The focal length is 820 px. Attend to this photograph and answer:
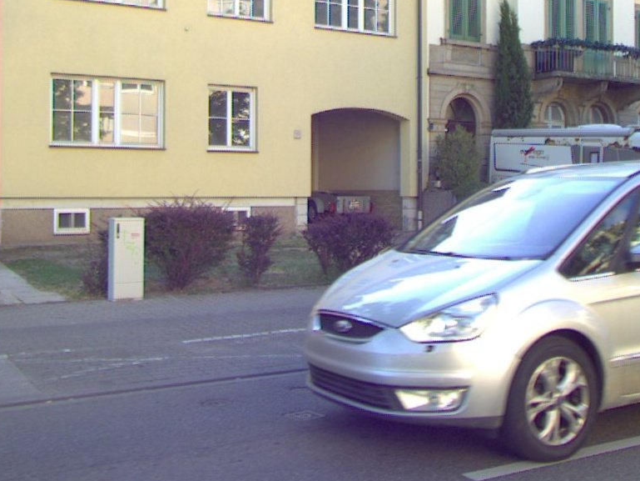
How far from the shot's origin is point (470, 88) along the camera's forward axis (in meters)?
23.5

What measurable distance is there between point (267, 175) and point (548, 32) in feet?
30.4

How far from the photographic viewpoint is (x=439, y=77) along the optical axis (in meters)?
22.8

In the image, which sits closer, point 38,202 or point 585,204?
point 585,204

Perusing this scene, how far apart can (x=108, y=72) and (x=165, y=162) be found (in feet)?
7.66

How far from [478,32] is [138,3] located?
10.3 m

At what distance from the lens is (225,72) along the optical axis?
63.2 ft

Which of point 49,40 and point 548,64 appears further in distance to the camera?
point 548,64

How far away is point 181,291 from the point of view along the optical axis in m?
10.9

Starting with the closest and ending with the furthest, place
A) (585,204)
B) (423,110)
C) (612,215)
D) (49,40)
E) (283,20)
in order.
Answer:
(612,215)
(585,204)
(49,40)
(283,20)
(423,110)

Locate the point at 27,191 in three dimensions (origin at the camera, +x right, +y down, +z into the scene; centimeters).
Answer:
(-619, -100, 1722)

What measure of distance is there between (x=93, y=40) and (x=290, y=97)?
5077 mm

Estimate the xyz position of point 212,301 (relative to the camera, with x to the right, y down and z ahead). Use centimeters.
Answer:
(-132, 70, 1014)

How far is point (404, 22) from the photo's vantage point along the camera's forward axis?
22.0 meters

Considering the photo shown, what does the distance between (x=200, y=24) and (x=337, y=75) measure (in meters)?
3.93

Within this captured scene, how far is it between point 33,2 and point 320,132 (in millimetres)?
11563

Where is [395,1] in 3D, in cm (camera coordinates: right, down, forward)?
(204, -621, 2180)

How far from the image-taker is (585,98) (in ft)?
83.4

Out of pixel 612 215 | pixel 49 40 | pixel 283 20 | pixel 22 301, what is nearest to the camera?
pixel 612 215

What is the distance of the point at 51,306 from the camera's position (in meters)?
9.65

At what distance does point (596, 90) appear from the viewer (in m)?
25.2

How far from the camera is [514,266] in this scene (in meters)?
5.05
